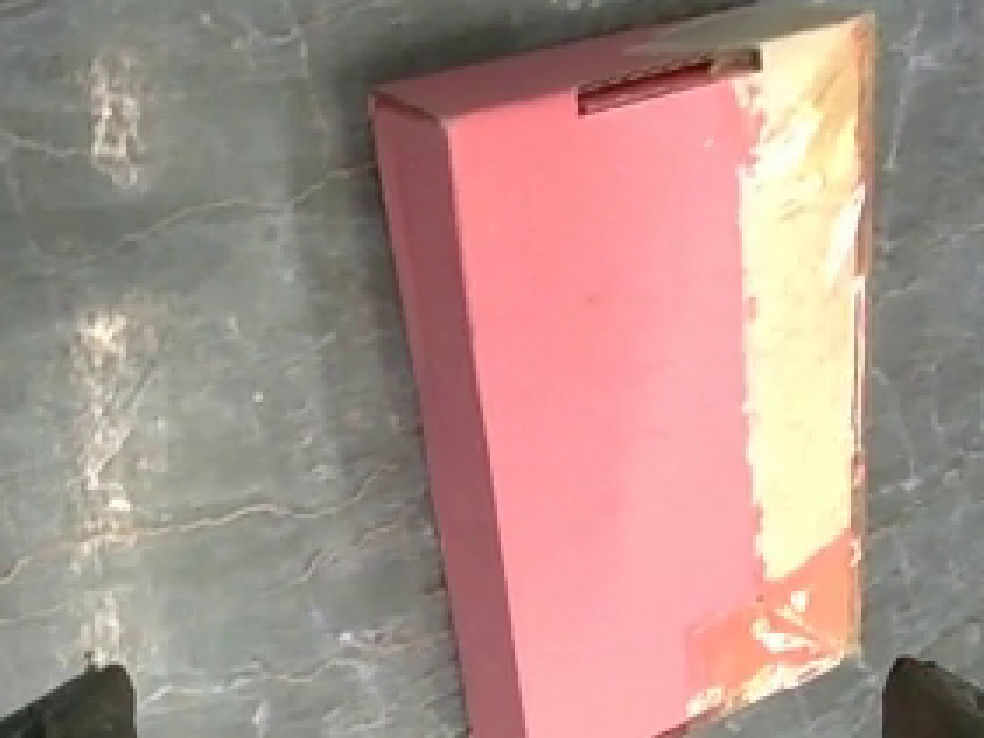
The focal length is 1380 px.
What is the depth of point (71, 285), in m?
0.199
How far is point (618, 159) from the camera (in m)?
0.210
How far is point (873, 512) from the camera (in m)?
0.316
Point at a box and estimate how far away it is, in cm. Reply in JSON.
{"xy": [625, 215], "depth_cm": 21.4}
